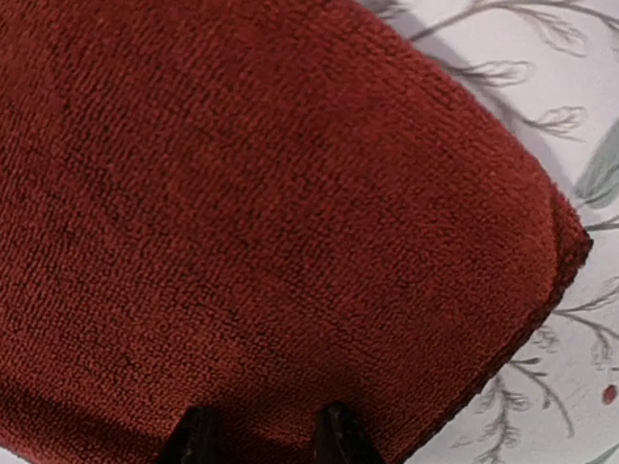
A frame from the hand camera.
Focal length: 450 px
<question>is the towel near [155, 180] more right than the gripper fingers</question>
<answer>no</answer>
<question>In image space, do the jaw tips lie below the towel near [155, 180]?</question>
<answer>yes</answer>
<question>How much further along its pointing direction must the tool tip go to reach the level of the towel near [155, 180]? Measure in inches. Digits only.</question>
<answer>0.4</answer>
